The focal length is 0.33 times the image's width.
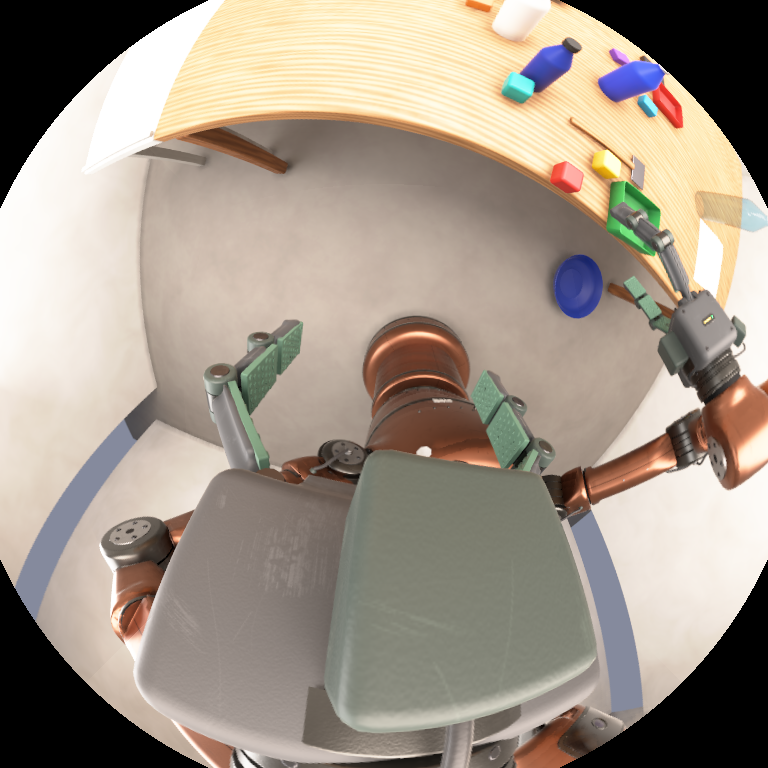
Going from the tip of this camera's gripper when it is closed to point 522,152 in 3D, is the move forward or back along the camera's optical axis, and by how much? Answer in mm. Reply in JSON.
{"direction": "forward", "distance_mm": 109}

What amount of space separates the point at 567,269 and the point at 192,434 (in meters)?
2.972

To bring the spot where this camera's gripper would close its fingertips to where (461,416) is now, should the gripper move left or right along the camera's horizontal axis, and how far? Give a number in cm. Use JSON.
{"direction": "right", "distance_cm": 14.7}

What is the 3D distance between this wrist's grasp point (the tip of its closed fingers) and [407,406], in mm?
422

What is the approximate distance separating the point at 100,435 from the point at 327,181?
209.7cm

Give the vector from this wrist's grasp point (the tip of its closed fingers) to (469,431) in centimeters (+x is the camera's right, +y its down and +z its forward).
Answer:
(14.4, 9.8, 25.3)

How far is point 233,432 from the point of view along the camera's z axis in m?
0.078

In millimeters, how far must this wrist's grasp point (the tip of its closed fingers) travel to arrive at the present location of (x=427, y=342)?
918

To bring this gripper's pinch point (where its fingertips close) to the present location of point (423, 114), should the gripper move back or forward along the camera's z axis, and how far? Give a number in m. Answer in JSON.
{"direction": "forward", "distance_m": 0.092}

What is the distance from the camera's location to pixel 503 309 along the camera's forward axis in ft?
3.755

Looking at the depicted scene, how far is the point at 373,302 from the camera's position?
46.22 inches

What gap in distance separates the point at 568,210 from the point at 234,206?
5.493ft

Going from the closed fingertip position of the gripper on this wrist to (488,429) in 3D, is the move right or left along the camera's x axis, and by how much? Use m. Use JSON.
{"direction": "right", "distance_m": 0.060}

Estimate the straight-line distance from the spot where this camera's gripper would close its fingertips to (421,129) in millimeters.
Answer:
469

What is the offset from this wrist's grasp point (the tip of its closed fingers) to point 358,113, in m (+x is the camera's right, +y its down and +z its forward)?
(-0.052, -0.471, 0.097)

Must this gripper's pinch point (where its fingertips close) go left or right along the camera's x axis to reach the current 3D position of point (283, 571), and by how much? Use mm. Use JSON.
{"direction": "left", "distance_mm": 22}

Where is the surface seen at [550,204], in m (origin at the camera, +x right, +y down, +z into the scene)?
(0.805, -0.868, 0.825)

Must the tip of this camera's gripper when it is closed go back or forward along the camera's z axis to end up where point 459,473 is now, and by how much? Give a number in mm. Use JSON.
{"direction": "back", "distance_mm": 139}

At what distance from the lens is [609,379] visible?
51.10 inches

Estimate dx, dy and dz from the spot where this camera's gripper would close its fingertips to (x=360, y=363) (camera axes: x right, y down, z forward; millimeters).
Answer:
(-131, -95, 1181)
